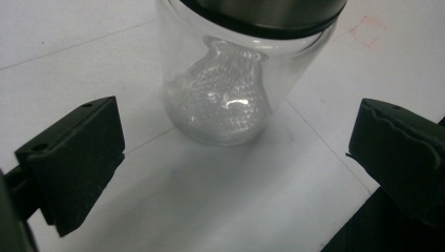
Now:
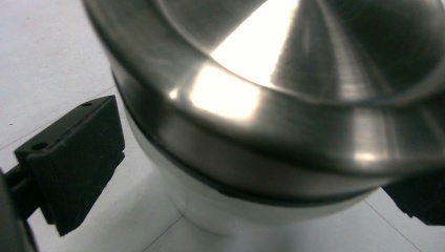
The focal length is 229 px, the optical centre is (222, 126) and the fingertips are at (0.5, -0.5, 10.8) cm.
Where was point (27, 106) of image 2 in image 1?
[56, 31]
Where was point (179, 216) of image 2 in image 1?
[173, 127]
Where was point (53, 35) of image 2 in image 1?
out of view
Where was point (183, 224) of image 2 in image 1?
[175, 134]
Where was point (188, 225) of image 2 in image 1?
[178, 135]
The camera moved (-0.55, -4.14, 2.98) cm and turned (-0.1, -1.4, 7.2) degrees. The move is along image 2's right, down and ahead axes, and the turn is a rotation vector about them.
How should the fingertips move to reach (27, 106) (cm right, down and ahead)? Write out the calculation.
Same point in image 1: (56, 31)
Lens distortion: small
Corrected for the turn = (56, 31) rotated by (0.1, 1.4, -7.2) degrees = (54, 53)
Parallax in y = 53 − 106 = -53 px
Pixels from centre = 53 − 126 = -73 px
Depth = (focal length × move down − pixels from centre × move ahead) / parallax = (229 × (-4.14) − (-73) × 2.98) / (-53) = (-948.06 − (-217.54)) / (-53) = -730.52 / (-53) = 13.8 cm
Right of the camera = (x − centre x) × depth / focal length = (27 − 222) × 13.8 / 229 = -11.8 cm
Down from the camera = (y − centre y) × depth / focal length = (106 − 126) × 13.8 / 229 = -1.2 cm
Offset = (right, down, depth) − fingertips = (-11.8, -1.2, 13.8) − (0.5, -0.5, 10.8) = (-12.3, -0.7, 3.0) cm
If I closed now, would that point be between the fingertips? no
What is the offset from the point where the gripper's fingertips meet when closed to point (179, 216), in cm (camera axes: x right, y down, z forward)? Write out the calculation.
Same point in image 1: (173, 127)
Lens distortion: small
Corrected for the turn = (173, 127) rotated by (0.1, 1.4, -7.2) degrees = (179, 132)
Parallax in y = 132 − 216 = -84 px
Pixels from centre = 132 − 126 = 6 px
Depth = (focal length × move down − pixels from centre × move ahead) / parallax = (229 × (-4.14) − 6 × 2.98) / (-84) = (-948.06 − 17.88) / (-84) = -965.94 / (-84) = 11.5 cm
Right of the camera = (x − centre x) × depth / focal length = (179 − 222) × 11.5 / 229 = -2.2 cm
Down from the camera = (y − centre y) × depth / focal length = (216 − 126) × 11.5 / 229 = 4.5 cm
Offset = (right, down, depth) − fingertips = (-2.2, 4.5, 11.5) − (0.5, -0.5, 10.8) = (-2.7, 5.0, 0.7) cm
If I closed now, would that point be between the fingertips? no
